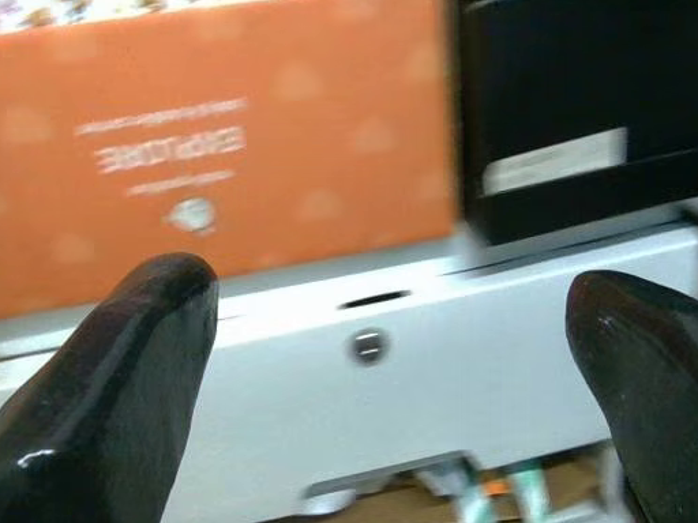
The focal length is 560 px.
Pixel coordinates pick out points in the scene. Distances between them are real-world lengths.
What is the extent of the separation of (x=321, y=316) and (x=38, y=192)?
15.9cm

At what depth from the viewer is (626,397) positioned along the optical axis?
81 millimetres

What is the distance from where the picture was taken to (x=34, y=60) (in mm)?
249

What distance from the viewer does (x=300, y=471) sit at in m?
0.364

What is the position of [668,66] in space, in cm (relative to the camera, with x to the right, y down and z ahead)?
(15.7, -9.6, 26.6)

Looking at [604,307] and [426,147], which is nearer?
[604,307]

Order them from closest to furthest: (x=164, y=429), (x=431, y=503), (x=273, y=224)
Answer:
(x=164, y=429), (x=273, y=224), (x=431, y=503)

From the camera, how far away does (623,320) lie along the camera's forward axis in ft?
0.267

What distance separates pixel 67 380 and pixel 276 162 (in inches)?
9.05

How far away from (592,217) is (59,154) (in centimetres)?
27.6

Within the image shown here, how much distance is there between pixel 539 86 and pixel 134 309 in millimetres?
240

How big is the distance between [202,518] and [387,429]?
13.6 cm

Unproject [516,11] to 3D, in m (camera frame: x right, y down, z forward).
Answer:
(0.074, -0.112, 0.243)

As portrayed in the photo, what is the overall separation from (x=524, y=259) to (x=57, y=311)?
0.888 feet

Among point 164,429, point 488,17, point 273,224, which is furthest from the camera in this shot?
point 273,224

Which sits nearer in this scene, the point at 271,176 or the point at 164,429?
the point at 164,429

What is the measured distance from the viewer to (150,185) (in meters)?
0.279

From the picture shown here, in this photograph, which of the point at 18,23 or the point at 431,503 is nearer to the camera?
the point at 18,23

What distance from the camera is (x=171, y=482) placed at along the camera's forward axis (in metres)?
0.081

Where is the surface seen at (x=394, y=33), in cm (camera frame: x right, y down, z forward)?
(2.2, -10.9, 26.2)

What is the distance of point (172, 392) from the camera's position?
0.077 meters

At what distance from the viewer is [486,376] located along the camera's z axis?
351mm

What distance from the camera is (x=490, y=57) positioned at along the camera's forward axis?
25.2 centimetres
